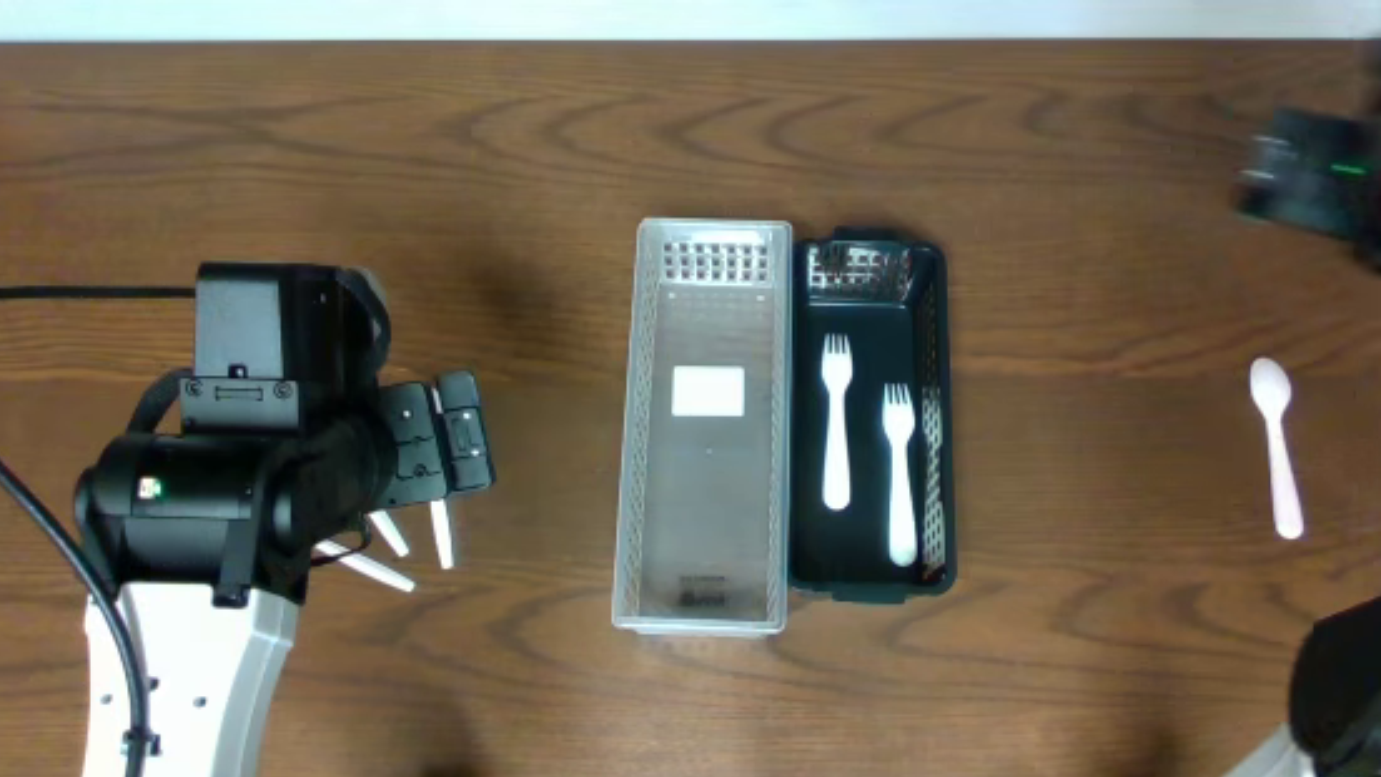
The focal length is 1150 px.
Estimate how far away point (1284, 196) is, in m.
0.685
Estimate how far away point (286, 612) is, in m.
0.455
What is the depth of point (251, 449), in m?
0.441
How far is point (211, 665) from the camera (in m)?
0.415
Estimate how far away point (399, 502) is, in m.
0.614
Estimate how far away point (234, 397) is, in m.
0.484
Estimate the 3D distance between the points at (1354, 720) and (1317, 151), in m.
0.371
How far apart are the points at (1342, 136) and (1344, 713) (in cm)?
37.1
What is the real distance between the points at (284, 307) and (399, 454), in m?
0.141
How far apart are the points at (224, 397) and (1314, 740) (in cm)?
49.0
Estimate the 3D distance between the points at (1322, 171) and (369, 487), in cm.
57.4
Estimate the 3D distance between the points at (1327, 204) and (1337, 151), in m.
0.031
